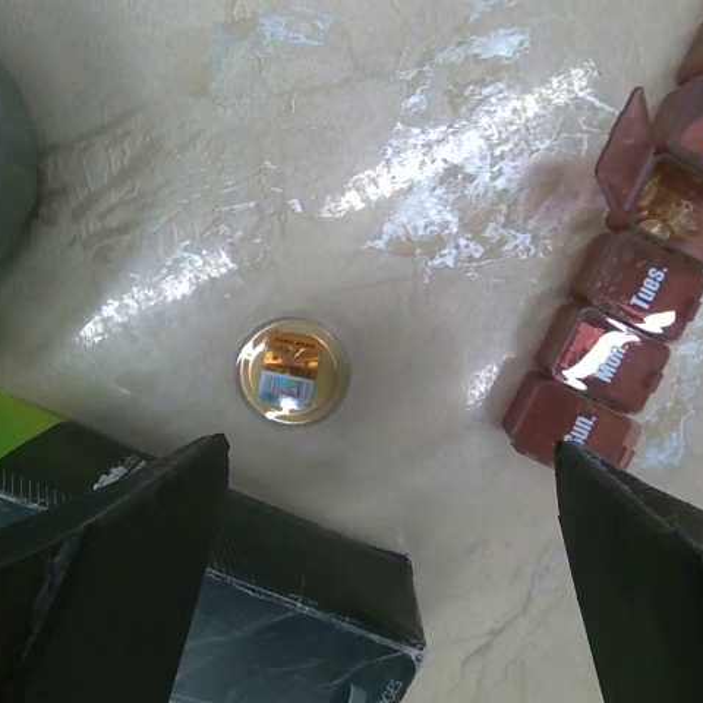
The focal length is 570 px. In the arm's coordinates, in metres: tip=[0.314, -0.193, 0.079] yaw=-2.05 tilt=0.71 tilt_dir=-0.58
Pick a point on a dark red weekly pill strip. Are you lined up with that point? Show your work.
Dark red weekly pill strip: pixel (677, 172)
Spot straight below the gripper: (381, 396)
Gap right in the picture: about 0.101 m
Gap up in the picture: about 0.081 m
Picture right, in the arm's axes = (cos(yaw), sin(yaw)) = (cos(-2.05), sin(-2.05)) = (-0.461, -0.887)
Picture up, in the arm's axes = (-sin(yaw), cos(yaw)) = (0.887, -0.461)
Move = gap right * picture right + gap up * picture up = 0.101 * (-0.461, -0.887) + 0.081 * (0.887, -0.461) = (0.025, -0.127) m
Goal = tip + move = (0.314, -0.193) + (0.025, -0.127) = (0.339, -0.320) m
Length of the move = sqrt(0.025^2 + (-0.127)^2) = 0.129 m
Lined up (within 0.02 m)? 0.129 >= 0.02, so no
